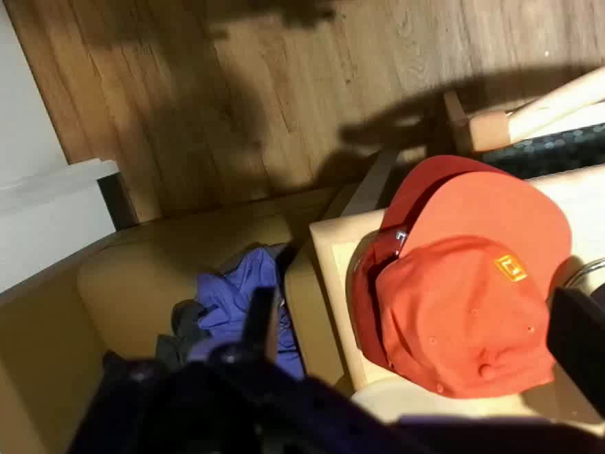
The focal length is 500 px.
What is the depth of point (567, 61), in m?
1.19
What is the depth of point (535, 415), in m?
0.63
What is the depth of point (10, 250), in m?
1.08
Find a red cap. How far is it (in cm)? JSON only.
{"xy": [465, 283], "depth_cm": 50.8}
